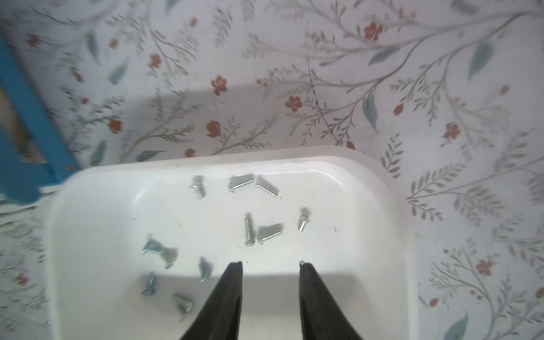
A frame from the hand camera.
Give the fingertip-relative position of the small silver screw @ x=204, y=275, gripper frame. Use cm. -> 6.6 cm to the left, then 8.8 cm down, then 6.2 cm forward.
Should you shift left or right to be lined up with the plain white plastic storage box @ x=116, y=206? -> Left.
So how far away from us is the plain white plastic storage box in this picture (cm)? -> Approx. 17.7 cm.
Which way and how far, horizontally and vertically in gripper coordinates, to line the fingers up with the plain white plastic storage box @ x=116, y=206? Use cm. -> 14.4 cm to the left, then 2.2 cm down.
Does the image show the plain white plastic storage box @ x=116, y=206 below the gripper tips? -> No.
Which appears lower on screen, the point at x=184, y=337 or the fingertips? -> The point at x=184, y=337.
